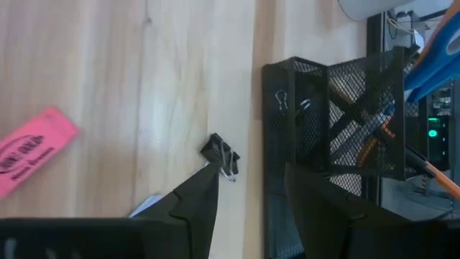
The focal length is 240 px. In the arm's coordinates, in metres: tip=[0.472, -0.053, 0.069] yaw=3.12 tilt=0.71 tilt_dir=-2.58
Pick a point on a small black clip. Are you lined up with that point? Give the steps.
Small black clip: pixel (221, 155)
Going straight down, the gripper lands at: (180, 155)
Gap right in the picture ≈ 0.028 m
Gap up in the picture ≈ -0.001 m
Picture right, in the arm's axes = (cos(yaw), sin(yaw)) = (cos(3.12), sin(3.12)) = (-1.000, 0.022)
Picture up, in the arm's axes = (-sin(yaw), cos(yaw)) = (-0.022, -1.000)
Move = gap right · picture right + gap up · picture up = 0.028 · (-1.000, 0.022) + (-0.001) · (-0.022, -1.000) = (-0.028, 0.002) m
Goal = tip + move = (0.472, -0.053) + (-0.028, 0.002) = (0.444, -0.051) m
Distance to move = √((-0.028)² + 0.002²) = 0.028 m
Lined up (within 0.02 m)? 0.028 ≥ 0.02, so no
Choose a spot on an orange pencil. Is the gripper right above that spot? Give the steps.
Orange pencil: pixel (374, 138)
Going straight down, the gripper lands at: (180, 155)
Gap right in the picture ≈ 0.148 m
Gap up in the picture ≈ 0.012 m
Picture right, in the arm's axes = (cos(yaw), sin(yaw)) = (cos(3.12), sin(3.12)) = (-1.000, 0.022)
Picture up, in the arm's axes = (-sin(yaw), cos(yaw)) = (-0.022, -1.000)
Move = gap right · picture right + gap up · picture up = 0.148 · (-1.000, 0.022) + 0.012 · (-0.022, -1.000) = (-0.148, -0.009) m
Goal = tip + move = (0.472, -0.053) + (-0.148, -0.009) = (0.324, -0.062) m
Distance to move = √((-0.148)² + (-0.009)²) = 0.148 m
Lined up (within 0.02 m)? 0.148 ≥ 0.02, so no
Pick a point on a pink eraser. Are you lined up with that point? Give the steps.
Pink eraser: pixel (32, 152)
Going straight down, the gripper lands at: (180, 155)
Gap right in the picture ≈ -0.085 m
Gap up in the picture ≈ 0.006 m
Picture right, in the arm's axes = (cos(yaw), sin(yaw)) = (cos(3.12), sin(3.12)) = (-1.000, 0.022)
Picture up, in the arm's axes = (-sin(yaw), cos(yaw)) = (-0.022, -1.000)
Move = gap right · picture right + gap up · picture up = -0.085 · (-1.000, 0.022) + 0.006 · (-0.022, -1.000) = (0.085, -0.008) m
Goal = tip + move = (0.472, -0.053) + (0.085, -0.008) = (0.557, -0.061) m
Distance to move = √(0.085² + (-0.008)²) = 0.085 m
Lined up (within 0.02 m)? 0.085 ≥ 0.02, so no
